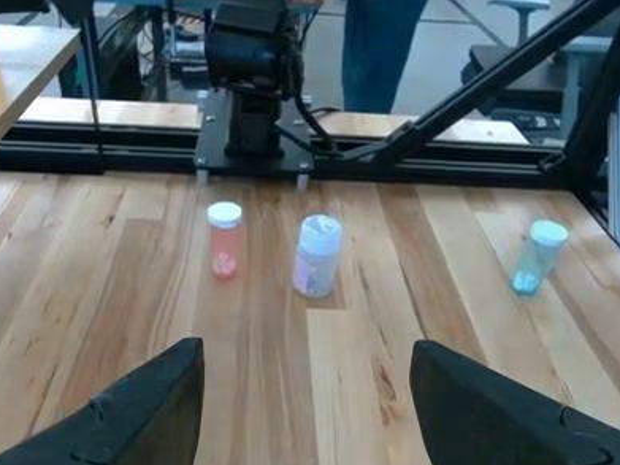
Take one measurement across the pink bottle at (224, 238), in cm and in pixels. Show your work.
Physical span ~ 6.5 cm
Endpoints: (223, 201), (227, 278)
Apparent span = sqrt((227 - 223)**2 + (278 - 201)**2) = 77 px
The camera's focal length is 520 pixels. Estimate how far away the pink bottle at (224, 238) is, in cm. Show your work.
Distance from the camera = focal length * physical span / apparent span = 520 * 6.5 / 77 = 43.9 cm
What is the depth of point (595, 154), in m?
0.536
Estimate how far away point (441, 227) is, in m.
0.505
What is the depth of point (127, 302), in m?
0.402
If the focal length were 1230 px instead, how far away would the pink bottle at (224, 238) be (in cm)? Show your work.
Distance from the camera = focal length * physical span / apparent span = 1230 * 6.5 / 77 = 103.8 cm
